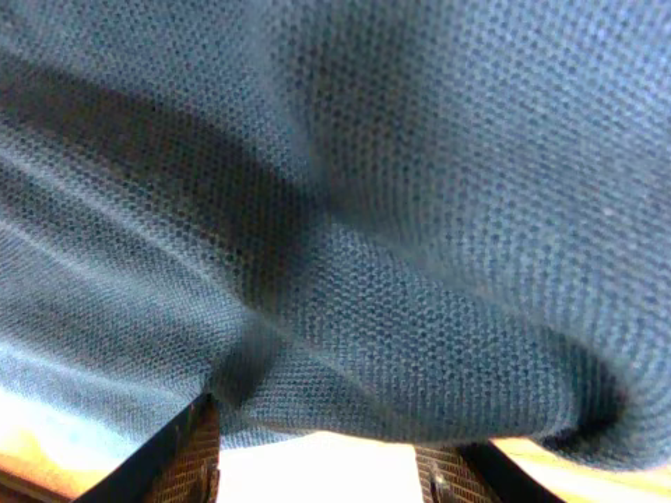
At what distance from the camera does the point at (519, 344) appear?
2.8 in

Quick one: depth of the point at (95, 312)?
4.2 in

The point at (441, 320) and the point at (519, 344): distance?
0.5 in

